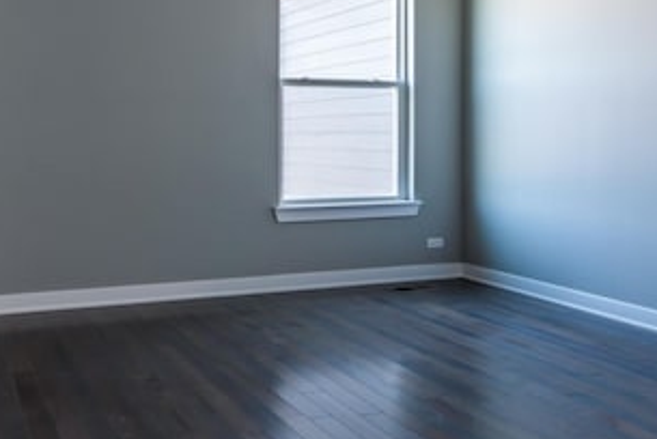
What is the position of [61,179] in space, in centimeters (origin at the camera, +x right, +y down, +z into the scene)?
(-164, -25, 478)

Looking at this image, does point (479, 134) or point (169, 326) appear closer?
point (169, 326)

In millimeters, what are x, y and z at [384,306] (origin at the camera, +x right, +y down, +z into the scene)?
(344, 536, 5044)

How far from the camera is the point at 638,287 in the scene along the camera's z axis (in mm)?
4603

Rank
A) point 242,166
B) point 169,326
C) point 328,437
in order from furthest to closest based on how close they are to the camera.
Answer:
point 242,166, point 169,326, point 328,437

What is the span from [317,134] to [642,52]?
2.19 m

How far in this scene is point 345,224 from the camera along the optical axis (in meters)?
5.66

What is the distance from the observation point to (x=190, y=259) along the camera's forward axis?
5.19m

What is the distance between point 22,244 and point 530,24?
11.7 ft

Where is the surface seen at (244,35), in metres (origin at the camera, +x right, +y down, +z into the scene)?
(-0.57, -1.24, 5.19)

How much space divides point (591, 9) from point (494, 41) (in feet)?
3.06

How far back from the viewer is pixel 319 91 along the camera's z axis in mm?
5540

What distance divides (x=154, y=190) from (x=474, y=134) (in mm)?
2402

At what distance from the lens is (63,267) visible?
4.84 meters

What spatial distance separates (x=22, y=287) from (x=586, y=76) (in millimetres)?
3658

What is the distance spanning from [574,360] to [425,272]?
6.93ft

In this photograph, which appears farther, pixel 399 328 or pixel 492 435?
pixel 399 328

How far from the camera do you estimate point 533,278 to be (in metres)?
5.40

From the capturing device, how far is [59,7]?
15.3ft

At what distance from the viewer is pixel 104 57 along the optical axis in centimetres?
482

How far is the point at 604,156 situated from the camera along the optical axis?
188 inches

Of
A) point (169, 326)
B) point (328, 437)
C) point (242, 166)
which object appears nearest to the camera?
point (328, 437)

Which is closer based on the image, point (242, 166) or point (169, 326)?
point (169, 326)
